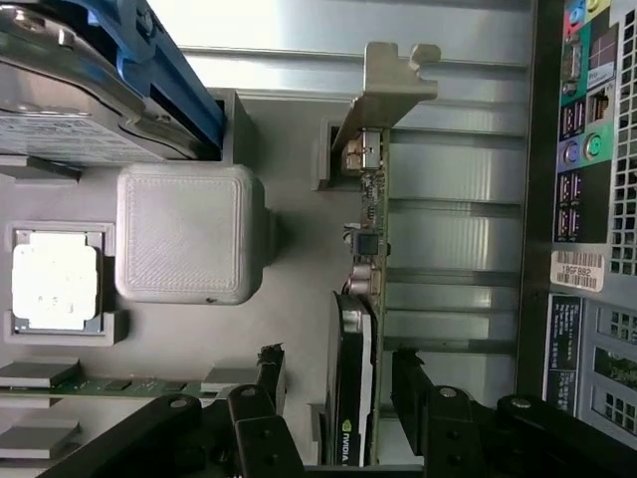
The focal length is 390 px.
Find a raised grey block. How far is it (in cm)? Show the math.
Position in the image: (190, 234)
Edges: (191, 163), (191, 303)
Size in pixels = 303 - 163 = 140 px
True size ≈ 2.8 cm
Distance = focal length * true size / size in pixels = 390 * 2.8 / 140 = 7.8 cm
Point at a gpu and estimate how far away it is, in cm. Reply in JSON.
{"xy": [364, 234], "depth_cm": 14.8}
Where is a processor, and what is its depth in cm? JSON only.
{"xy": [56, 279], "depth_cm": 20.0}
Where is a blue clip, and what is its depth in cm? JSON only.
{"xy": [150, 71], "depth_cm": 10.0}
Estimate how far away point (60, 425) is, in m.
0.22
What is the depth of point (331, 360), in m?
0.16
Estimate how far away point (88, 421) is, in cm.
21.8
